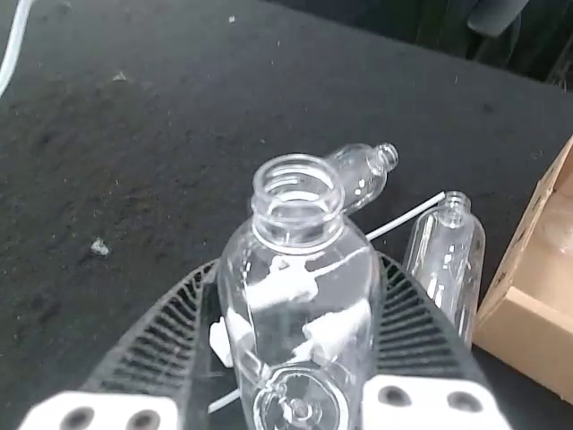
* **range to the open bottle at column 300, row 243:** 10.2 cm.
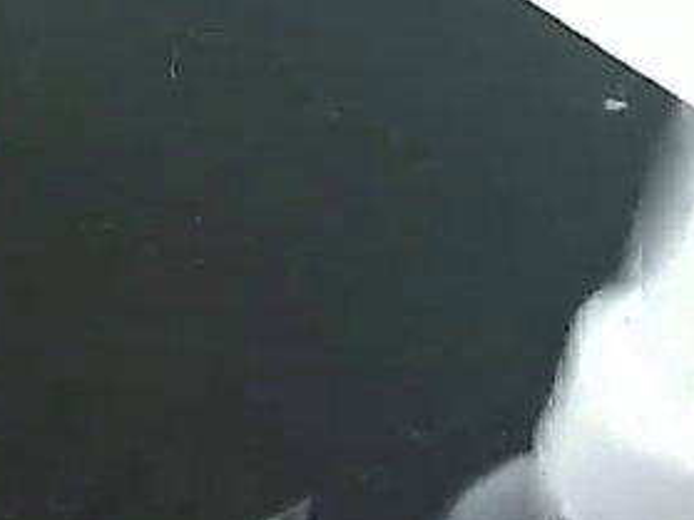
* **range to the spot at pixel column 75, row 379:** 23.4 cm.
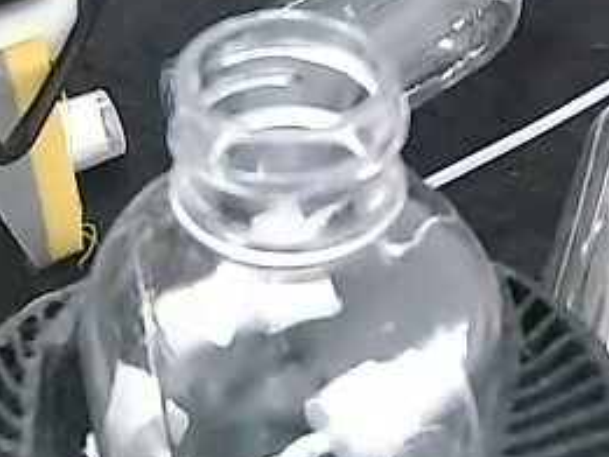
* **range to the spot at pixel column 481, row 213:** 27.1 cm.
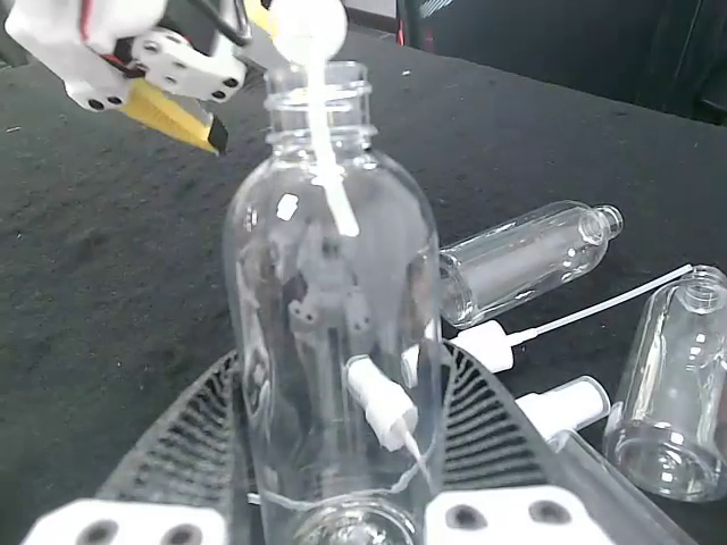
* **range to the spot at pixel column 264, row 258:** 12.7 cm.
